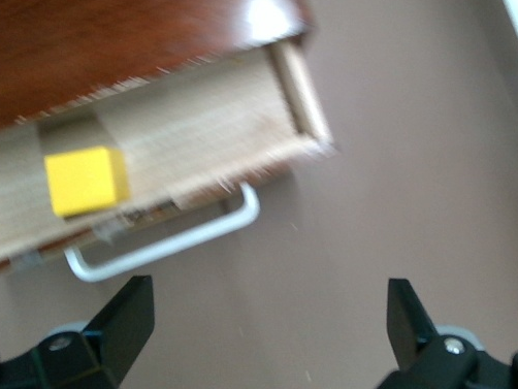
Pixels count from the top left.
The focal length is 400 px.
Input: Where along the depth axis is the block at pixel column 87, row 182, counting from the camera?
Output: 32.4 cm
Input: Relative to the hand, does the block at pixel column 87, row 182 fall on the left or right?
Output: Left
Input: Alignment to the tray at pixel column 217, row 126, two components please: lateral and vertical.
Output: Left: 7.0 cm and up: 4.9 cm
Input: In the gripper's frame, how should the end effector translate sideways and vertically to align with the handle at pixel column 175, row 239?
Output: Left: 14.2 cm and down: 10.0 cm
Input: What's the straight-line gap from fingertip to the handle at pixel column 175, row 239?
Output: 36.9 cm
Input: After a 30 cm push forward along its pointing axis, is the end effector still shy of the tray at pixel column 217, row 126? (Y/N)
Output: N
